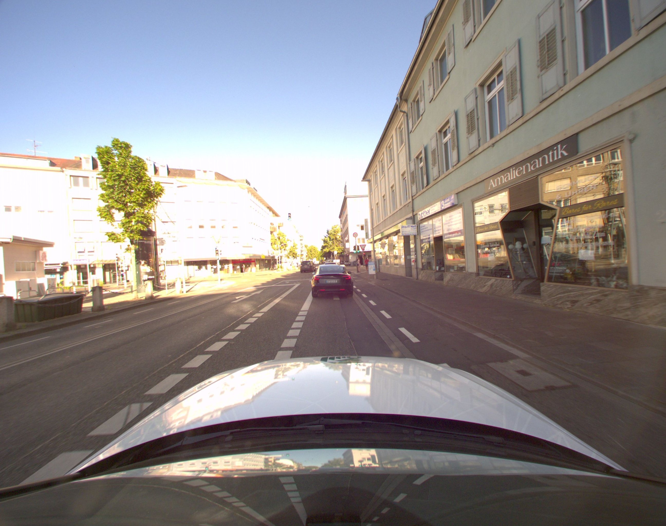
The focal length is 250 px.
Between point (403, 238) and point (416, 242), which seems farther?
point (403, 238)

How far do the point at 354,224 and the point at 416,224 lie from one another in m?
43.3

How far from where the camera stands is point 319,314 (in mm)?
7498

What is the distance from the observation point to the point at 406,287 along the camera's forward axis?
11899mm

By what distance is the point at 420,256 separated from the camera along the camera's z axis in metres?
14.6

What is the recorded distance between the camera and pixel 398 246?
1868 cm

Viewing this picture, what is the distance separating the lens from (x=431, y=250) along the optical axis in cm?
1451

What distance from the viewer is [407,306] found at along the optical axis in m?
7.73

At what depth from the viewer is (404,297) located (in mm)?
9475

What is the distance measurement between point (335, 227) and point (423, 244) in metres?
47.8

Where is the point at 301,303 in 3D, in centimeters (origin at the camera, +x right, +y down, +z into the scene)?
(-138, 158, 946)

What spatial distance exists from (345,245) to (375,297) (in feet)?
205

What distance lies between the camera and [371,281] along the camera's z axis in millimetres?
16208

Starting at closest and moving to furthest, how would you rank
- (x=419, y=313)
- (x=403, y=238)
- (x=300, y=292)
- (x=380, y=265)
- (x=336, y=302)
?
(x=419, y=313) < (x=336, y=302) < (x=300, y=292) < (x=403, y=238) < (x=380, y=265)

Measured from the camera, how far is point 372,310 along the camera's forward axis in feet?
25.9

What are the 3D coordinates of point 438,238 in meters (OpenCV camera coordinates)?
(4.99, -1.10, 12.33)

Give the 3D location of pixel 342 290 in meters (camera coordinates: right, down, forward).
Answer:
(0.19, 1.15, 10.17)

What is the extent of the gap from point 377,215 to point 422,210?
42.3 ft

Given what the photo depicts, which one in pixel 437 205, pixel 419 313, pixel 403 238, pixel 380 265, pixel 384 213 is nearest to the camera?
pixel 419 313

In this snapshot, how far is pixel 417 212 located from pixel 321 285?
772 cm

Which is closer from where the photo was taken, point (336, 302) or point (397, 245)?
point (336, 302)

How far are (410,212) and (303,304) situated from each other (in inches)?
389

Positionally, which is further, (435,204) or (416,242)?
(416,242)
